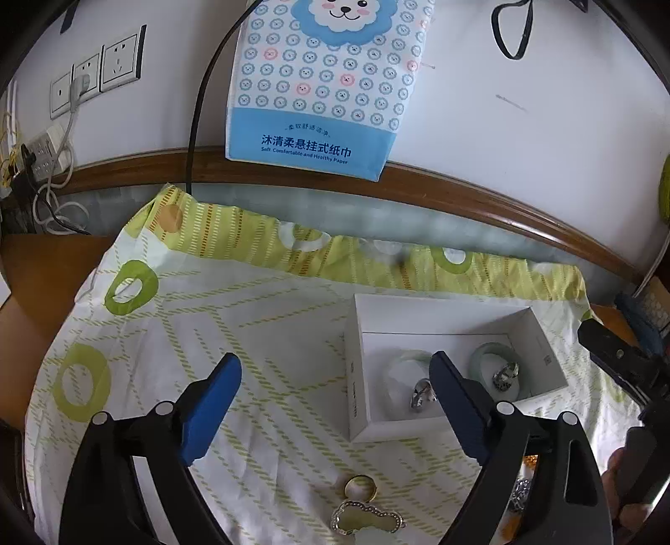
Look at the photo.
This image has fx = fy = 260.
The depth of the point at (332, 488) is 12cm.
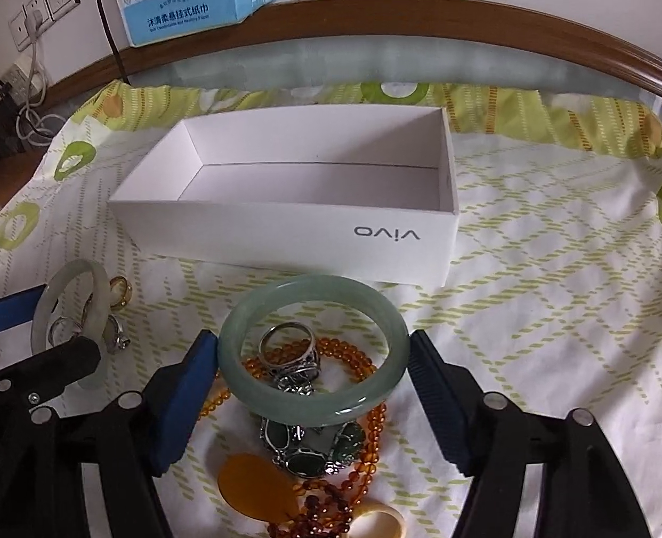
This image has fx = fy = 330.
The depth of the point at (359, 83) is 28cm.
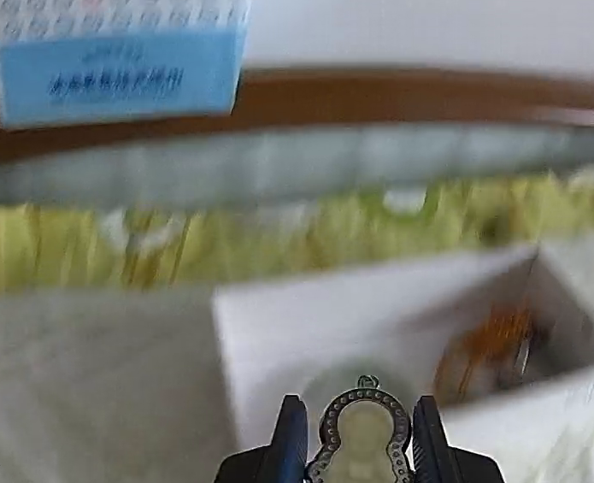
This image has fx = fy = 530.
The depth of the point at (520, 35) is 37cm.
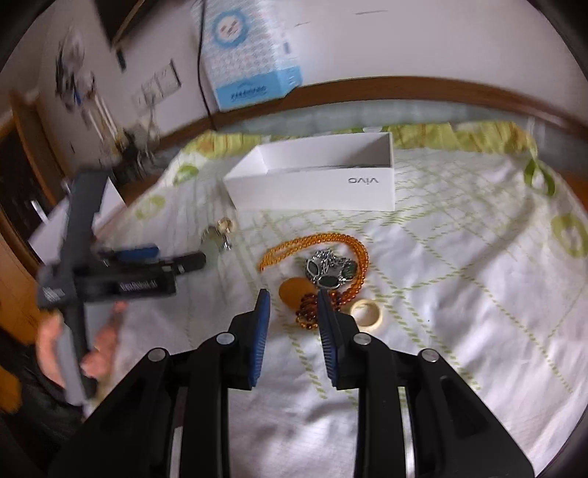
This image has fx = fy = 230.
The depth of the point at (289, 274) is 18cm.
